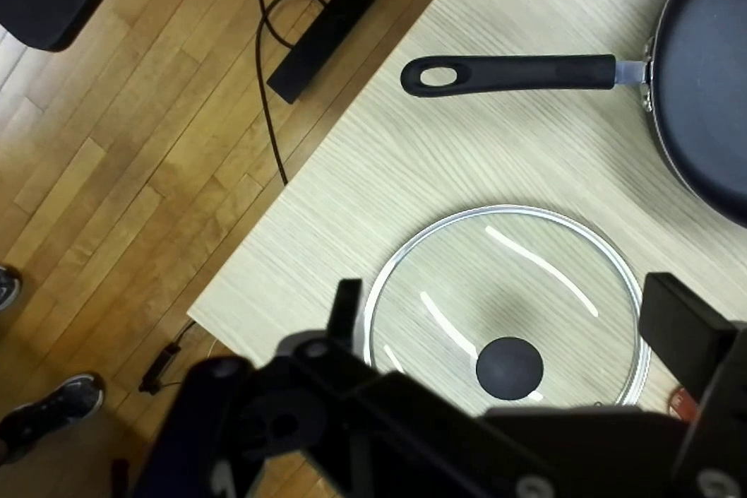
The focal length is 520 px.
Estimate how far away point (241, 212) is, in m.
1.36
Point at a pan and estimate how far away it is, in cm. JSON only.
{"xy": [742, 73], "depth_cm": 45.9}
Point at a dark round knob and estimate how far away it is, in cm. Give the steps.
Position in the image: (510, 361)
Edge pixels: (476, 368), (542, 368)
Span in pixels = 542 - 476 = 66 px
Real span ≈ 5.7 cm
Distance = focal length × real span / span in pixels = 520 × 5.7 / 66 = 44.9 cm
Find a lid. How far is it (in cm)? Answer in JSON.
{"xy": [503, 306], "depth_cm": 51.1}
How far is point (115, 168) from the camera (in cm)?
133.8
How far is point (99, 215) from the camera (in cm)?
136.3
